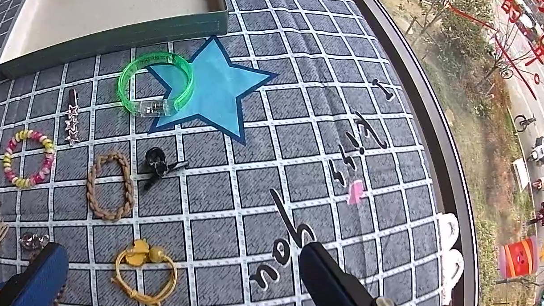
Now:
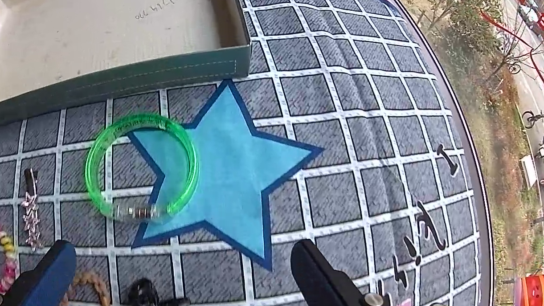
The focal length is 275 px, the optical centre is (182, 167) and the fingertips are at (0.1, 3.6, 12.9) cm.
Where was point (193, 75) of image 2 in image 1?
[190, 31]
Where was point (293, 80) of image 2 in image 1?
[258, 36]
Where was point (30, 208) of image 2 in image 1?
[71, 114]
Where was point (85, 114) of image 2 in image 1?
[115, 57]
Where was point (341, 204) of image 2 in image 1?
[293, 106]
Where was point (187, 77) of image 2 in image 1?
[186, 33]
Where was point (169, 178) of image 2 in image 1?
[174, 90]
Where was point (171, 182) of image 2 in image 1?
[176, 92]
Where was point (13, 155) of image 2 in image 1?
[56, 86]
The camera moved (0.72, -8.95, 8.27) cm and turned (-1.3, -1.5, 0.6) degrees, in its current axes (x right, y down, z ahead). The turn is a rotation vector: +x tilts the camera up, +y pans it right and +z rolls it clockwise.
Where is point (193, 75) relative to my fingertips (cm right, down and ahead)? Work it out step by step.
Same point in image 1: (190, 31)
Lens distortion: too large to triangulate
Estimated depth ≈ 18.8 cm
Right of the camera ≈ 0.8 cm
Down from the camera ≈ -6.6 cm
From the fingertips = (right, down, depth) - fingertips = (0.8, -6.6, 18.8) - (0.1, 3.6, 12.9) = (0.7, -10.2, 5.9) cm
Between the fingers? no
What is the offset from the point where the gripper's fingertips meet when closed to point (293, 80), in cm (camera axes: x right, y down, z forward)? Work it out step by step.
Same point in image 1: (258, 36)
Lens distortion: too large to triangulate
Estimated depth ≈ 19.0 cm
Right of the camera ≈ 8.5 cm
Down from the camera ≈ -6.6 cm
From the fingertips = (right, down, depth) - fingertips = (8.5, -6.6, 19.0) - (0.1, 3.6, 12.9) = (8.4, -10.2, 6.1) cm
Between the fingers? no
